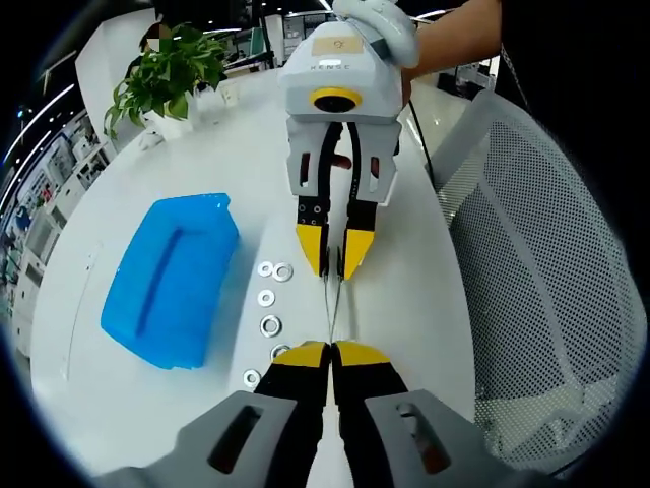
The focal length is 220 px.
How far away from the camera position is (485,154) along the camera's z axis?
0.207 metres

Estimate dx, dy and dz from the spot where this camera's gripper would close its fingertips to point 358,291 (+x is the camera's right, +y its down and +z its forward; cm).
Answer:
(2.1, -1.9, 6.8)

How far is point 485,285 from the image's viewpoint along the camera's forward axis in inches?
7.70

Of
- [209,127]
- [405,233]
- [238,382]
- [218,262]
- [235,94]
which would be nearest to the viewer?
[238,382]

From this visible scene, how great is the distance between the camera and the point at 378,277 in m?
0.190

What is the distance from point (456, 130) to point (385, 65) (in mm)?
228

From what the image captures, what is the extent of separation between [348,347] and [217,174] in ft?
1.067

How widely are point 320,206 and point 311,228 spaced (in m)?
0.018

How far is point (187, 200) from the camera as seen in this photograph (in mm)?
193

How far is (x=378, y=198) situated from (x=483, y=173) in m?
0.189

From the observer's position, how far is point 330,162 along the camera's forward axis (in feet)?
0.533

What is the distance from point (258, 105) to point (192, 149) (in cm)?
26.6

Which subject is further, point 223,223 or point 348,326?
point 223,223

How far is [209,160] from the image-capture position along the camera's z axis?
13.34 inches

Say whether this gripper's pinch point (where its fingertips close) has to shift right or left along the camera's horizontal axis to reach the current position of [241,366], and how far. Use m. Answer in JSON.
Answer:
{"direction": "left", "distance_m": 0.076}

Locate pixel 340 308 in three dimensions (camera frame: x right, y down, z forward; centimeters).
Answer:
(1.0, 5.3, 17.5)

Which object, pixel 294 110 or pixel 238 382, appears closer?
pixel 294 110

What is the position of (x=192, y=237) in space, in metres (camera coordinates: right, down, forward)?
(-0.168, -0.010, 0.225)

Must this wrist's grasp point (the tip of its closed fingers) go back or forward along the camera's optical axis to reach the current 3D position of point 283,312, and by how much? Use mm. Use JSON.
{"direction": "forward", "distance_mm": 59}

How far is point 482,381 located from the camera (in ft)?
0.495

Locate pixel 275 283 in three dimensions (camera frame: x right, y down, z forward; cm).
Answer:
(-4.9, 3.5, 19.1)

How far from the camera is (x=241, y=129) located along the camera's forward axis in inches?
16.08

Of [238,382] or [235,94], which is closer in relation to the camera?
[238,382]

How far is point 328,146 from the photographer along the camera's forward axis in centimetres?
15.2

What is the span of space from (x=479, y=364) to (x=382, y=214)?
20.9 centimetres

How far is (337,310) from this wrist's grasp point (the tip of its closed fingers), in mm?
59

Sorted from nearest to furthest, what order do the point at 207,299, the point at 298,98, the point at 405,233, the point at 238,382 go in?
the point at 298,98 → the point at 238,382 → the point at 207,299 → the point at 405,233
